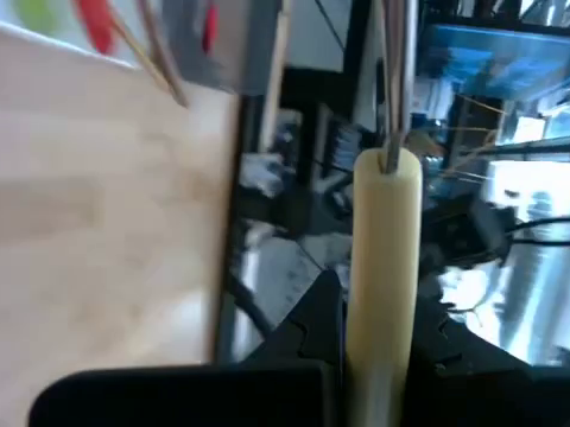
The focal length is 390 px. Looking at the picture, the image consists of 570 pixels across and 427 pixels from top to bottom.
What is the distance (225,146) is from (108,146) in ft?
0.78

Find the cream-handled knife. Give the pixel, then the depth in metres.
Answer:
[384,273], 0.063 metres

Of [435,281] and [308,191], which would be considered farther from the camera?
[308,191]

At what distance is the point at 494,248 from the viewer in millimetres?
302

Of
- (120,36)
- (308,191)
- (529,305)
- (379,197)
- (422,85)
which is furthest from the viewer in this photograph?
(529,305)

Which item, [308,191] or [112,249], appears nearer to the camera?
[112,249]

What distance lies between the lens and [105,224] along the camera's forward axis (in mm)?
381

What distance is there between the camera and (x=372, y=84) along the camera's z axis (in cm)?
99.9

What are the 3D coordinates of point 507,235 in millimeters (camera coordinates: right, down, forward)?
(220, 22, 360)

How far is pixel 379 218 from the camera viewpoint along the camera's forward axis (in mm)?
62

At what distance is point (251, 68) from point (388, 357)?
500 millimetres

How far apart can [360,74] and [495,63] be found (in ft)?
1.22

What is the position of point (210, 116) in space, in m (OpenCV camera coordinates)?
(-0.100, -0.132, 0.534)

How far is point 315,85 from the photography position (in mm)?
935

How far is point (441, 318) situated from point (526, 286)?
4.54 metres

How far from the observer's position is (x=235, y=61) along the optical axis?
1.621 ft

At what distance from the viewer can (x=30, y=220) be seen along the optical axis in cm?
30.5

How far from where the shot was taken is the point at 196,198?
0.54m
